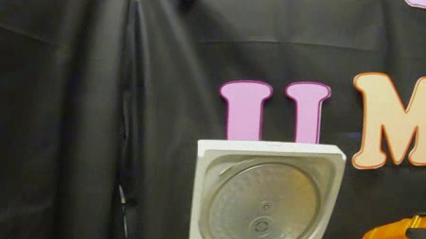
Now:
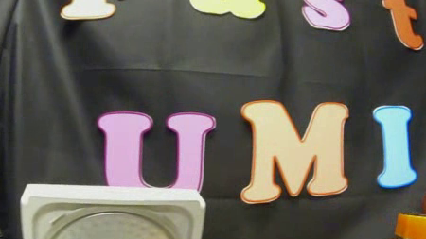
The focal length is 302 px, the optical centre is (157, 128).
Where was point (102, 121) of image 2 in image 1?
[225, 89]
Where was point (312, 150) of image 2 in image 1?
[415, 121]
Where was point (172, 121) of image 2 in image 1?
[291, 89]
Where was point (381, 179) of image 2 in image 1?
out of view
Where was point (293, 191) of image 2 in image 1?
[397, 159]
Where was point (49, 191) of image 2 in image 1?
[219, 144]
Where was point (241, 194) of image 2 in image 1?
[353, 159]
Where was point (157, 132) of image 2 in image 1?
[276, 100]
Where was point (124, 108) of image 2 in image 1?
[245, 77]
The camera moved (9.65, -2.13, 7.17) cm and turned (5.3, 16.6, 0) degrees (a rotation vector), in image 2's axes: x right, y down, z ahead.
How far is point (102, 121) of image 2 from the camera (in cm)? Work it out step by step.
In image 1: (225, 89)
Lens distortion: too large to triangulate
Estimated depth ≈ 78.2 cm
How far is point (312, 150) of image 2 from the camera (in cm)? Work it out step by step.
In image 1: (415, 121)
Lens distortion: too large to triangulate
Estimated depth ≈ 73.3 cm
